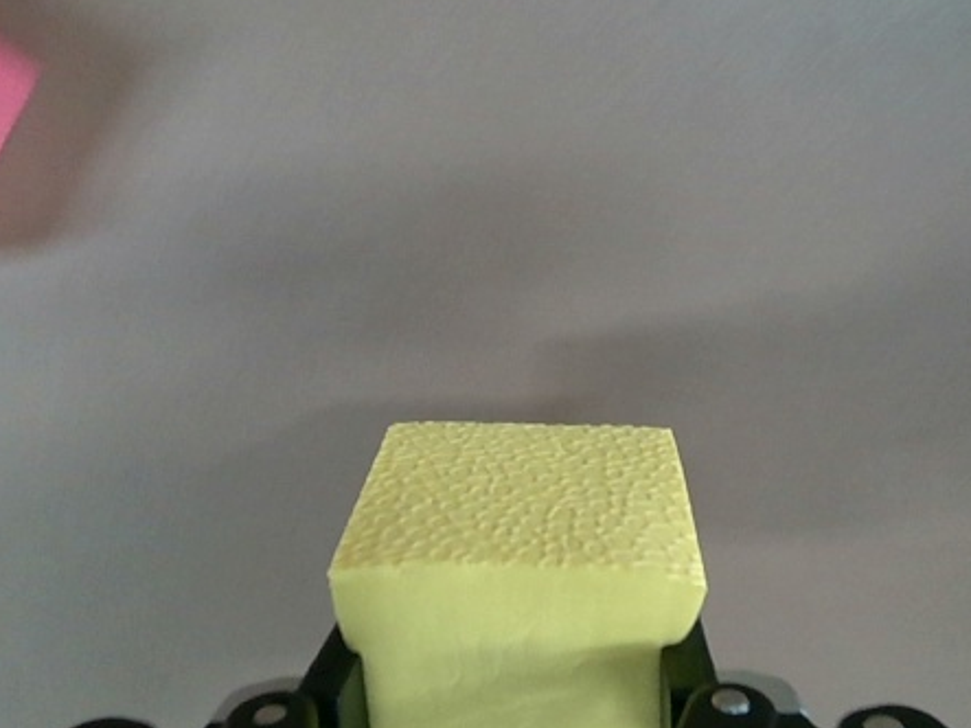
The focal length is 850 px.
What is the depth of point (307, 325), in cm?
23.5
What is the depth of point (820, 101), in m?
0.218
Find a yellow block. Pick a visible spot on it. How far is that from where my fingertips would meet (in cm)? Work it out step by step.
Where the fingertips would meet: pixel (521, 628), depth: about 16.4 cm
Yellow block: pixel (516, 573), depth: about 12.5 cm
Forward = object depth - fingertip depth = 12.5 - 16.4 = -3.9 cm
Right of the fingertips: about 0.2 cm
Down from the fingertips: about -2.2 cm
Total distance = sqrt(forward^2 + right^2 + down^2) = sqrt((-3.9)^2 + 0.2^2 + (-2.2)^2) = 4.5 cm
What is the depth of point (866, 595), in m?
0.256
